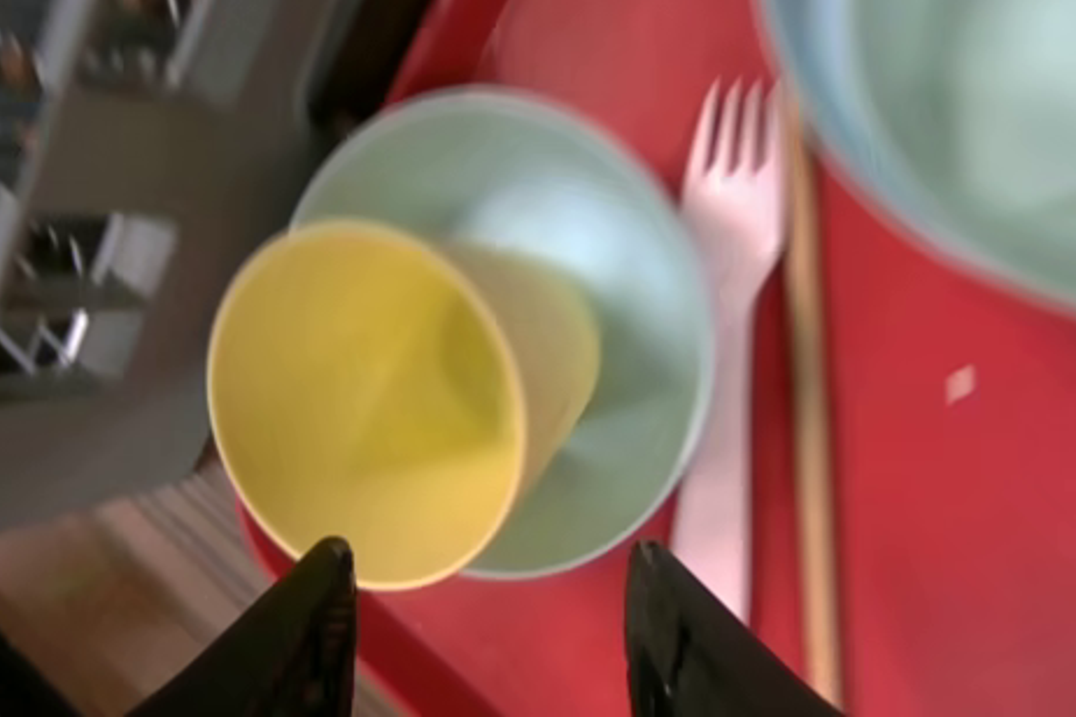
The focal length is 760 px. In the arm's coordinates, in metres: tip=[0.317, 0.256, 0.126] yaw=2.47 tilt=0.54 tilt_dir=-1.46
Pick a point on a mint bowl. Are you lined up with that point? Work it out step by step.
Mint bowl: at (625, 348)
Where the gripper would land: (670, 398)
Error right in the image ≈ -0.014 m
Error up in the image ≈ 0.013 m
Image right, in the arm's axes = (cos(yaw), sin(yaw)) = (cos(2.47), sin(2.47)) = (-0.783, 0.622)
Image up, in the arm's axes = (-sin(yaw), cos(yaw)) = (-0.622, -0.783)
Move = error right · image right + error up · image up = -0.014 · (-0.783, 0.622) + 0.013 · (-0.622, -0.783) = (0.003, -0.019) m
Target = tip + move = (0.317, 0.256) + (0.003, -0.019) = (0.320, 0.237) m
Length of the move = √(0.003² + (-0.019)²) = 0.019 m
Lined up (within 0.02 m)? 0.019 < 0.02, so yes
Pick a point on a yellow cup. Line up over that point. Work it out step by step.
Yellow cup: at (369, 396)
Where the gripper would land: (670, 398)
Error right in the image ≈ -0.069 m
Error up in the image ≈ 0.002 m
Image right, in the arm's axes = (cos(yaw), sin(yaw)) = (cos(2.47), sin(2.47)) = (-0.783, 0.622)
Image up, in the arm's axes = (-sin(yaw), cos(yaw)) = (-0.622, -0.783)
Move = error right · image right + error up · image up = -0.069 · (-0.783, 0.622) + 0.002 · (-0.622, -0.783) = (0.053, -0.044) m
Target = tip + move = (0.317, 0.256) + (0.053, -0.044) = (0.370, 0.212) m
Length of the move = √(0.053² + (-0.044)²) = 0.069 m
Lined up to begin with (within 0.02 m)? 0.069 ≥ 0.02, so no
